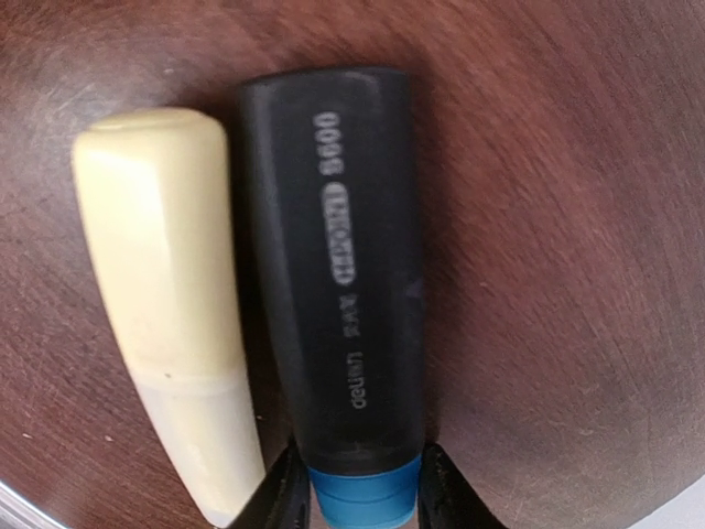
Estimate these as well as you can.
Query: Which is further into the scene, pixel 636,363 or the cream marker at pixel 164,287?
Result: pixel 636,363
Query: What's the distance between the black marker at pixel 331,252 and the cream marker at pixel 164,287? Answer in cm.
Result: 2.5 centimeters
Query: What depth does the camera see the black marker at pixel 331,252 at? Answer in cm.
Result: 5.3 centimeters
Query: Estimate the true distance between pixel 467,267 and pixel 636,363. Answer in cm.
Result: 6.4 centimeters
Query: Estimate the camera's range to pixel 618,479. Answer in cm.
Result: 11.3 centimeters
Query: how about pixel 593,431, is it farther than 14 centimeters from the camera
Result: no
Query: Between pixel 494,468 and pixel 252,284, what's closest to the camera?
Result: pixel 252,284
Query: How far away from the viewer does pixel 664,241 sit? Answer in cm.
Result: 6.5 centimeters
